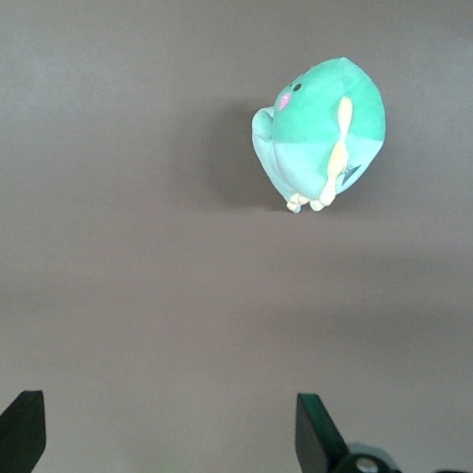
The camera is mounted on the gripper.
Input: Is it an upward or downward move in the gripper's image to point at the green plush dinosaur? Answer in a sentence.
Output: I'd say up.
Input: Would a move to the left bring the gripper in line with the green plush dinosaur?
Output: No.
Input: In the direction the gripper is pointing, how far off is the green plush dinosaur? Tell me briefly.
Output: Approximately 8.9 in.
